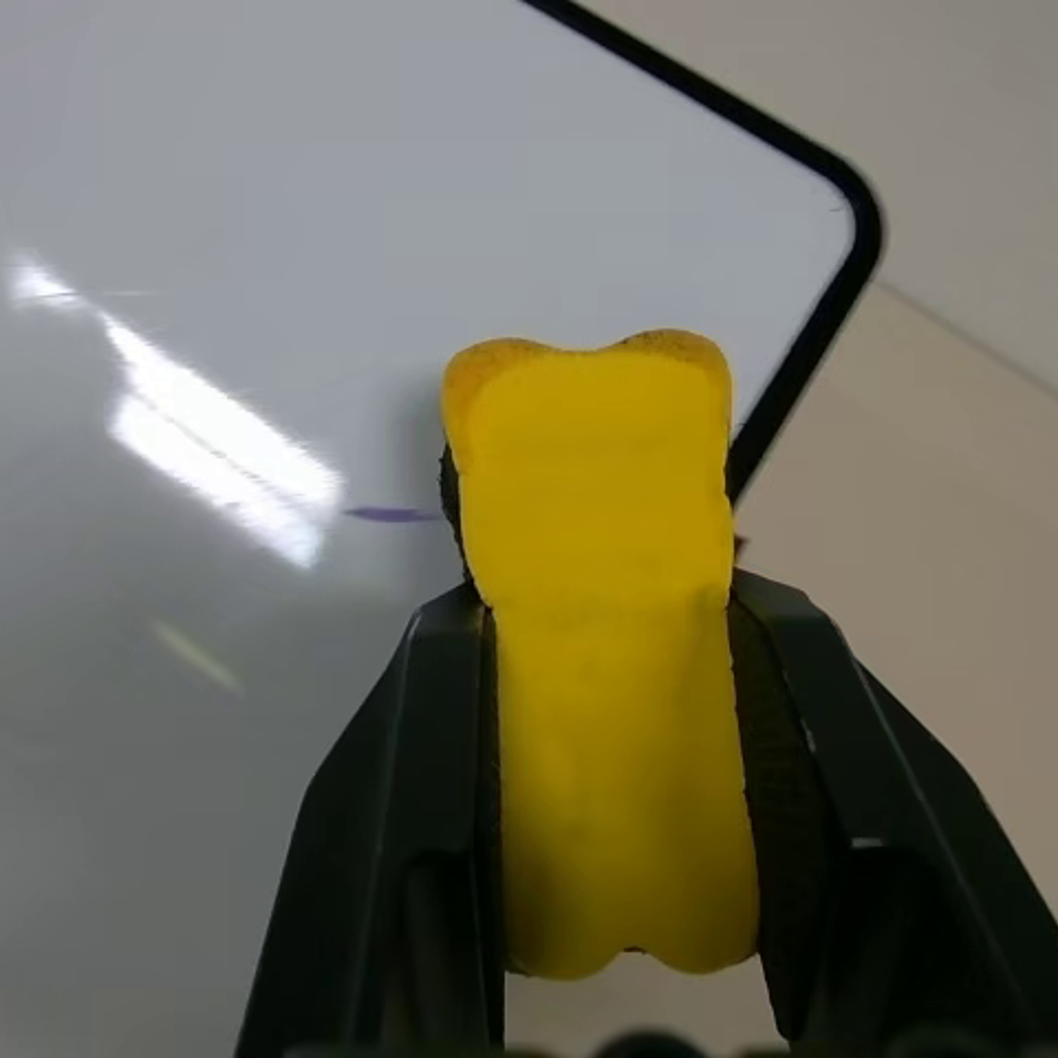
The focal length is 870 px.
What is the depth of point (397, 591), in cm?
11.3
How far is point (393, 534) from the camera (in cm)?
11.5
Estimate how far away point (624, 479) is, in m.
0.093
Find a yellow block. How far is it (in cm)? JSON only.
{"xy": [587, 452], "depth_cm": 9.4}
